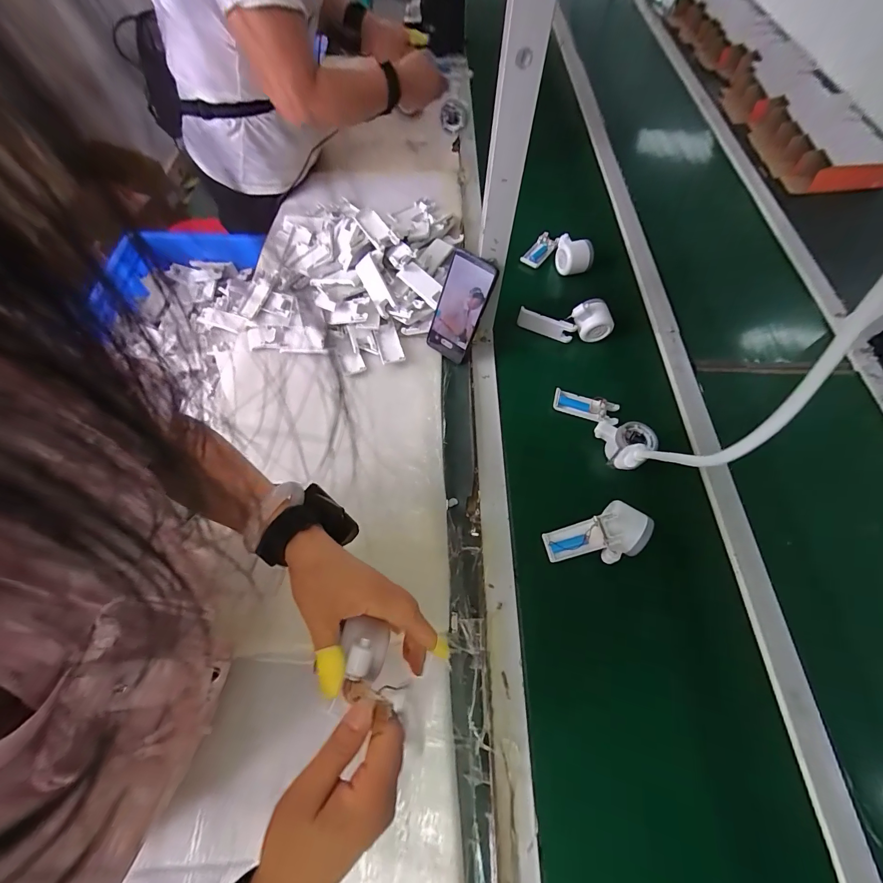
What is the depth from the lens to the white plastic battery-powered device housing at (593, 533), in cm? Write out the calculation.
Edge pixels: (551, 562), (648, 517)
Actual size parallel to the image plane ≈ 14.3 cm
Apparent size = √((648 - 551)² + (562 - 517)²) = 107 px
Focal length ≈ 380 px
Depth = focal length · actual size / apparent size = 380 · 14.3 / 107 = 50.8 cm
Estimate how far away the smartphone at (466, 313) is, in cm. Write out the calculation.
Edge pixels: (481, 257), (441, 354)
Actual size parallel to the image plane ≈ 16.7 cm
Apparent size = √((481 - 441)² + (354 - 257)²) = 105 px
Depth = focal length · actual size / apparent size = 380 · 16.7 / 105 = 60.4 cm
